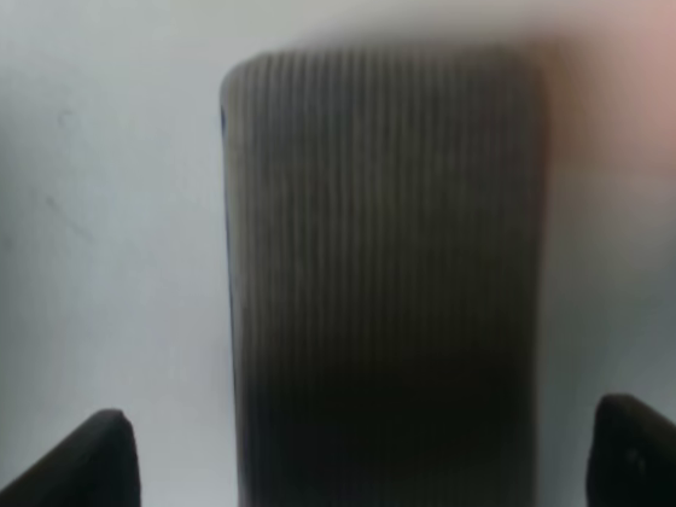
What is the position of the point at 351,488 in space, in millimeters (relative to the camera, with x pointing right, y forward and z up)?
(2, 131, -42)

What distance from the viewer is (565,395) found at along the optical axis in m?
0.158

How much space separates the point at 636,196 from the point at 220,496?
4.14 inches

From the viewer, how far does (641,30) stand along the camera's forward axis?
14.3cm

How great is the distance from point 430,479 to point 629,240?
64 millimetres

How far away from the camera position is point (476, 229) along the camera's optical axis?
125 millimetres

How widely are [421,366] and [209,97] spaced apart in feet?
0.205

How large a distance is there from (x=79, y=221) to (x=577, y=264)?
0.099 metres

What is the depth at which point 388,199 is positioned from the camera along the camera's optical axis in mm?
122

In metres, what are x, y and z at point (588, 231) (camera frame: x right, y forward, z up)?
(0.051, 0.151, 0.005)

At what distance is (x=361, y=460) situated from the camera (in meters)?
0.130

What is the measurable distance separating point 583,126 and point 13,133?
0.108m

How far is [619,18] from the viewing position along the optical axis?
14.2 cm

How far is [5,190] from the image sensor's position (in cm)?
13.5

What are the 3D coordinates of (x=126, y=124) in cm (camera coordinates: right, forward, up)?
(-3.9, 13.5, 2.4)

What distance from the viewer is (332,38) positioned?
13.6cm

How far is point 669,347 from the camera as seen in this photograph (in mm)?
159

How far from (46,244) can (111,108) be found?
29mm
